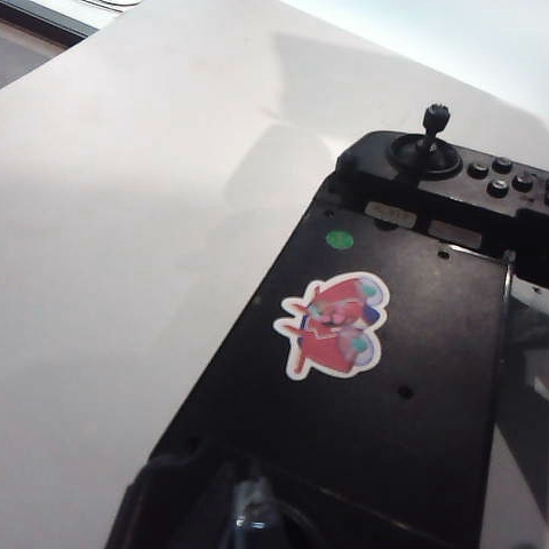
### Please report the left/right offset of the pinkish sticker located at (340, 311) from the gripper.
For the pinkish sticker located at (340, 311): 25 mm to the right.

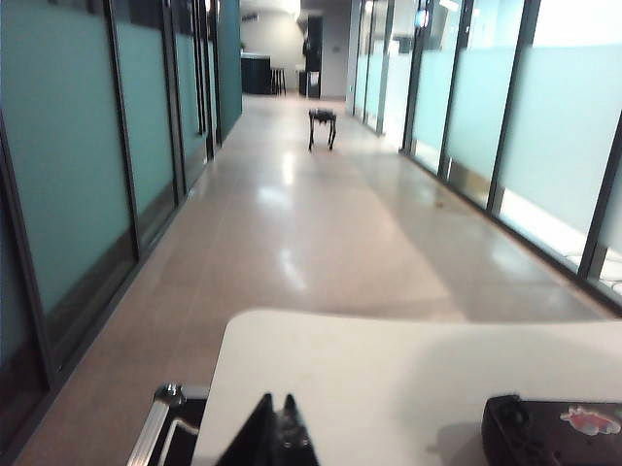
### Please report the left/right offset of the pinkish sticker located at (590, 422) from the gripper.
For the pinkish sticker located at (590, 422): 263 mm to the right.

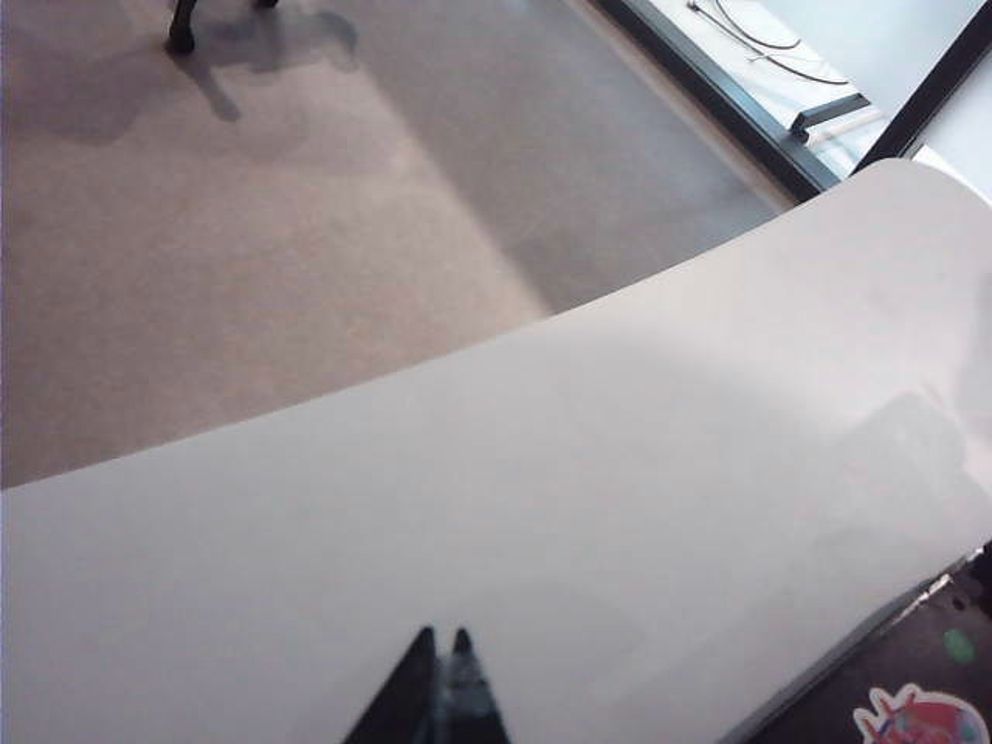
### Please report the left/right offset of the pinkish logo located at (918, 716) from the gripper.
For the pinkish logo located at (918, 716): 131 mm to the right.

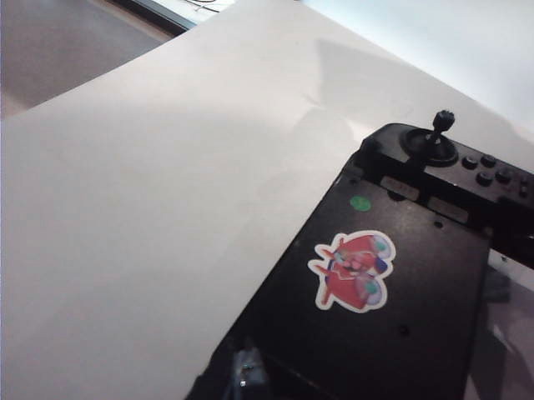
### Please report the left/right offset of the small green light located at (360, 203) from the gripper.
For the small green light located at (360, 203): 52 mm to the right.

